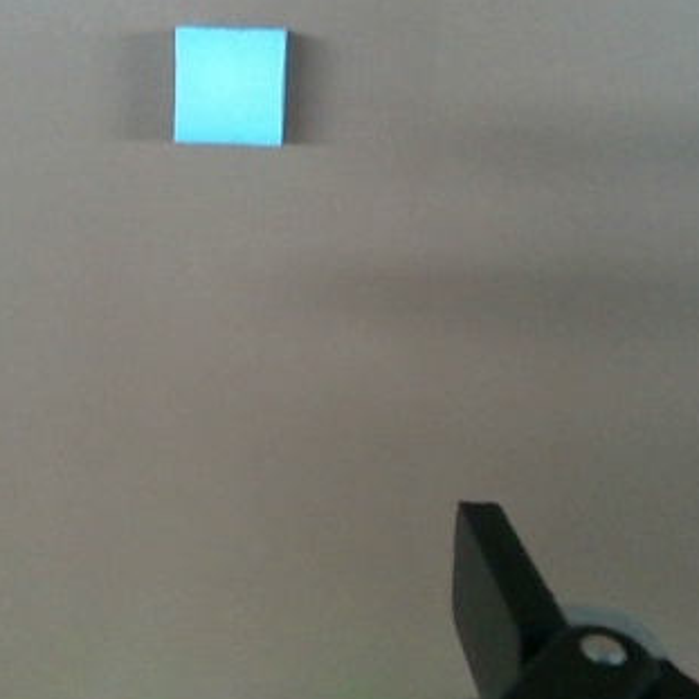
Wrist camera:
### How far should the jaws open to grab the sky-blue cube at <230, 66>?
2.3 inches

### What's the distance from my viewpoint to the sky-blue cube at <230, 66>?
18.2 inches

